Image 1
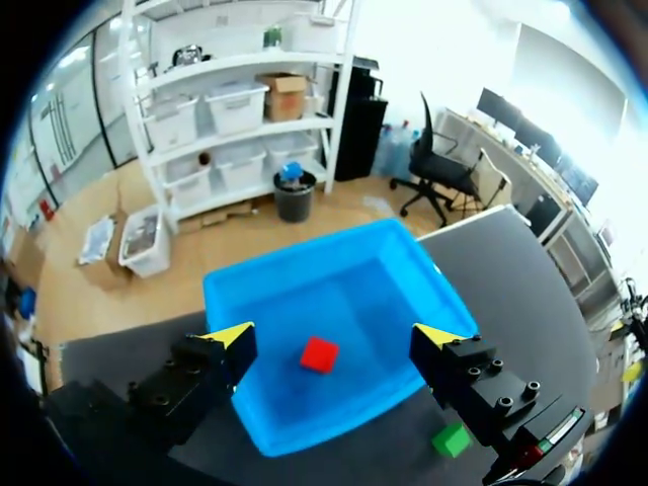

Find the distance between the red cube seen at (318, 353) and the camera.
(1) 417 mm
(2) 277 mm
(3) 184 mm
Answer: 3
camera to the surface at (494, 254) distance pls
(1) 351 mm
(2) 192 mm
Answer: 1
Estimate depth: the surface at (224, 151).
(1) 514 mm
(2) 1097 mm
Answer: 2
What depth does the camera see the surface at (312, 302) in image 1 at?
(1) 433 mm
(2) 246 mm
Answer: 2
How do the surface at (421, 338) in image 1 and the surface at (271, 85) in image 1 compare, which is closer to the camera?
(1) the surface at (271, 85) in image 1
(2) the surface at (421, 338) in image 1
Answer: 2
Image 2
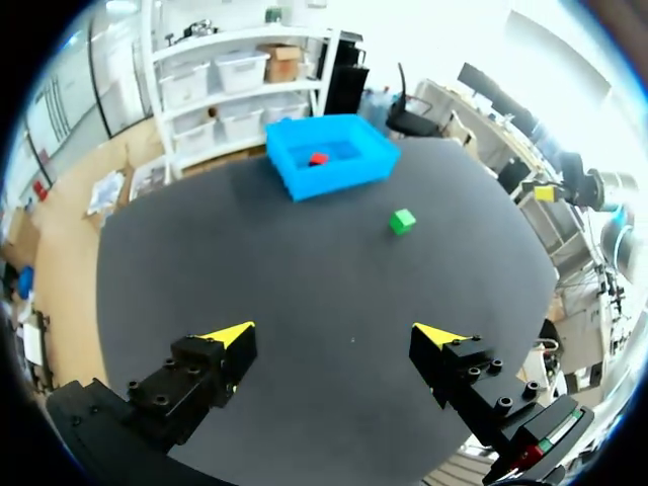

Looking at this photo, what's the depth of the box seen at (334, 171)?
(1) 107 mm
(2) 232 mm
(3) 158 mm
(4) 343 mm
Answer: 4
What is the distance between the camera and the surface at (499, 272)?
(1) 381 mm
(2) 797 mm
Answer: 1
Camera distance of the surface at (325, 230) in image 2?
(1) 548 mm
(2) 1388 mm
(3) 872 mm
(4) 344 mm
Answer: 4
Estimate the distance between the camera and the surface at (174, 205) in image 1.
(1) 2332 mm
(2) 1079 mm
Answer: 2
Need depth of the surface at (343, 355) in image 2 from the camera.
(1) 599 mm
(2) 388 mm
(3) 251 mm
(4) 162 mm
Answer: 3
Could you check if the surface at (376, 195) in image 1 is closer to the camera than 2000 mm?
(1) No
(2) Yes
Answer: 2
